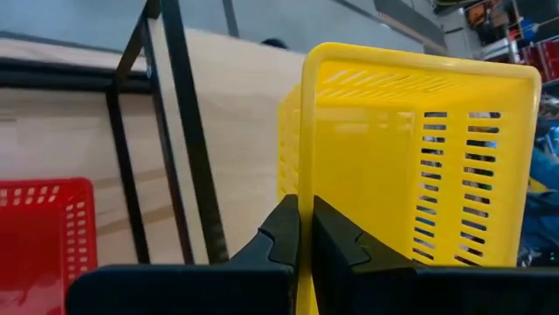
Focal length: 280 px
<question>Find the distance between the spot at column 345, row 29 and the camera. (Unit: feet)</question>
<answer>8.4 feet</answer>
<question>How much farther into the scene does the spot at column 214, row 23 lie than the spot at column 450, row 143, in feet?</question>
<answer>4.6 feet</answer>
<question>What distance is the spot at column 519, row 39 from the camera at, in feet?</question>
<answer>10.4 feet</answer>
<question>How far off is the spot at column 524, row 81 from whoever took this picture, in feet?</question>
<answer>0.4 feet</answer>
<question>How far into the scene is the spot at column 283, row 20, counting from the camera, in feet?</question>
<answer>6.6 feet</answer>
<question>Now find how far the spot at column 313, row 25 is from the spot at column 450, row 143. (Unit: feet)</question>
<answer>7.6 feet</answer>
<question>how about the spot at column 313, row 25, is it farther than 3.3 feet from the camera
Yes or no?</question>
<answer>Yes</answer>
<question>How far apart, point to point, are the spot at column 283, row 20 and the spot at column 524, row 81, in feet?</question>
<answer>6.9 feet</answer>
